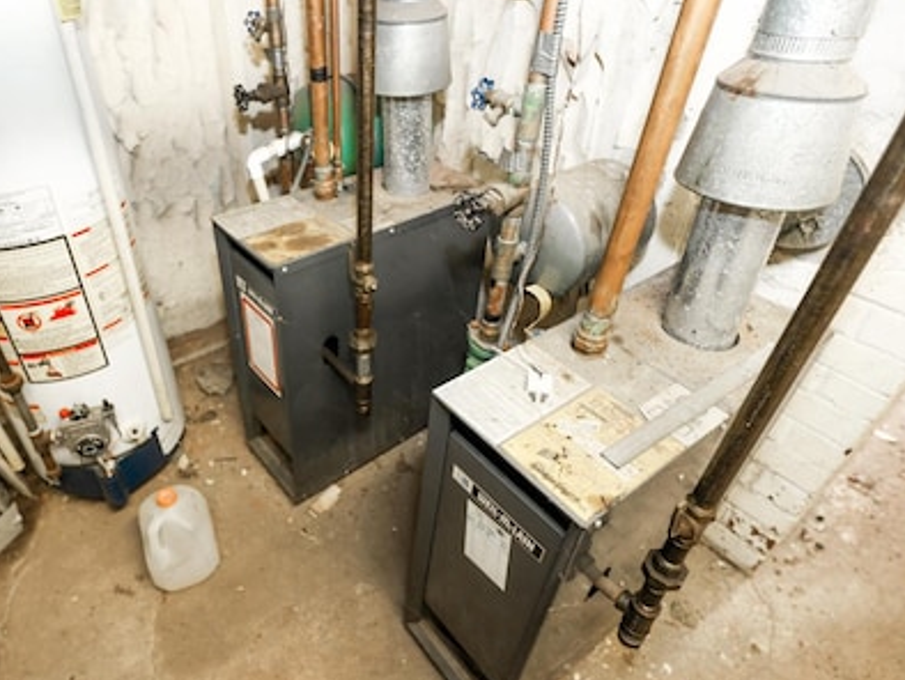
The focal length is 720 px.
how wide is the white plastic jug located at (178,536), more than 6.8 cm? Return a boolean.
true
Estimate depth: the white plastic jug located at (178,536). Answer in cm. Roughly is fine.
173 cm
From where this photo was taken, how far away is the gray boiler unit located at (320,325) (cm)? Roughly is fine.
165 cm
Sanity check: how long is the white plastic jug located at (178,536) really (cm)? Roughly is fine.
24 cm
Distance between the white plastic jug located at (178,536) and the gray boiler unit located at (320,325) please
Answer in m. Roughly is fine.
0.62 m
